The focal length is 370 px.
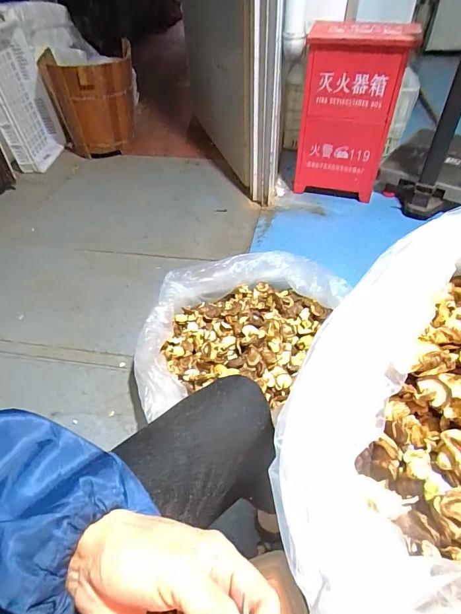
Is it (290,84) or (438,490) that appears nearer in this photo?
(438,490)

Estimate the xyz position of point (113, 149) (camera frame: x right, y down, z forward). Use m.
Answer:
(-0.607, -0.820, 1.934)

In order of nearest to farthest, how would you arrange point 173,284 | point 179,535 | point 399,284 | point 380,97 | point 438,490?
point 179,535 < point 438,490 < point 399,284 < point 173,284 < point 380,97

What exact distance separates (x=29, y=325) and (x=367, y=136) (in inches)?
51.68

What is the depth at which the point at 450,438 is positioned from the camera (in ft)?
1.062

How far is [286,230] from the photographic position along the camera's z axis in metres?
1.438

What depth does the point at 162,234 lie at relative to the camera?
4.771ft

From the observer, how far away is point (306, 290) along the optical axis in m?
0.966

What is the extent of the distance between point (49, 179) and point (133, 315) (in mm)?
1082

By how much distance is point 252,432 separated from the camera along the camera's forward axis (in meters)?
0.399

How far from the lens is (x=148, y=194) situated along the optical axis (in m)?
1.654

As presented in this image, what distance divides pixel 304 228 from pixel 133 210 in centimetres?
72.3

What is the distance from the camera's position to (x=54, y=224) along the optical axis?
1.532 metres

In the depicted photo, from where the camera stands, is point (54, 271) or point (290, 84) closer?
point (54, 271)

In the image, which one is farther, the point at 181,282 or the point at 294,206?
the point at 294,206

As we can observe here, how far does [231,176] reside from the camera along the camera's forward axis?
1834 mm

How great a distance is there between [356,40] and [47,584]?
139.3 cm

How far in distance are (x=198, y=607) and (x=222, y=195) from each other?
1.536 metres

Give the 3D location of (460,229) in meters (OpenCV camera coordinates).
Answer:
(0.264, -0.089, 0.427)

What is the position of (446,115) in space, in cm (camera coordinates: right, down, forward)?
(66.2, -58.9, 114.1)

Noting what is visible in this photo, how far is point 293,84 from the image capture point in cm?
154.3

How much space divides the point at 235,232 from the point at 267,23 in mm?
684

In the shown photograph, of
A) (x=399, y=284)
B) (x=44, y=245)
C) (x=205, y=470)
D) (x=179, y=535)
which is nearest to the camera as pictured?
(x=179, y=535)
